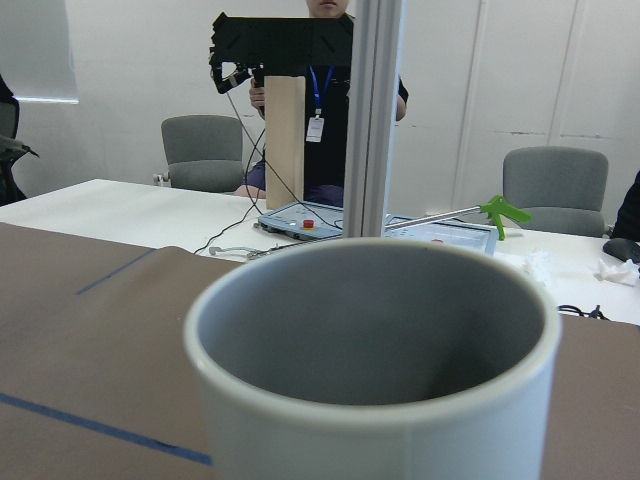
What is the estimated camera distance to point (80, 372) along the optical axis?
1.733ft

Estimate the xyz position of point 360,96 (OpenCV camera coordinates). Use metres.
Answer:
(0.053, -0.192, 0.624)

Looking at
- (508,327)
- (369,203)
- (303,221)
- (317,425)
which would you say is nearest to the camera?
(317,425)

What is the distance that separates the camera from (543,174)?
1.857 m

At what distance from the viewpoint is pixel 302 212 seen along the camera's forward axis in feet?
4.292

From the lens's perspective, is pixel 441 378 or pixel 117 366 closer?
pixel 441 378

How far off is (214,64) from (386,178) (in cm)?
89.2

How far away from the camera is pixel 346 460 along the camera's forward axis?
0.240ft

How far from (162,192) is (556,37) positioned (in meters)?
1.904

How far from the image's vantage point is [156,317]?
0.642 meters

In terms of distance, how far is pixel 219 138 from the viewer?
256.8 centimetres

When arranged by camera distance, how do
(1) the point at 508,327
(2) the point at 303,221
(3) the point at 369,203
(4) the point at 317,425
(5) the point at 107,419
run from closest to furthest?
(4) the point at 317,425, (1) the point at 508,327, (5) the point at 107,419, (3) the point at 369,203, (2) the point at 303,221

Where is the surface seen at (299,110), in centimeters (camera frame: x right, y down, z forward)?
(-6.4, -37.2, 134.7)

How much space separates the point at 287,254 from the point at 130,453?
386mm

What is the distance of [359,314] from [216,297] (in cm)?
4.5

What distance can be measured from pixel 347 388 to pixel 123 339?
525 millimetres

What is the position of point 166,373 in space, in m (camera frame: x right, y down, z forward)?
(-0.177, 0.155, 0.529)

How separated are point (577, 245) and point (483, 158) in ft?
4.297

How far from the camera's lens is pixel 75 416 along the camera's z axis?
463 millimetres

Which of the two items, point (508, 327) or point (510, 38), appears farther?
point (510, 38)

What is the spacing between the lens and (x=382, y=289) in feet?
0.444

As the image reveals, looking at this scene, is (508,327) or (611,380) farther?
(611,380)

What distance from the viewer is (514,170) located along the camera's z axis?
1.843 m
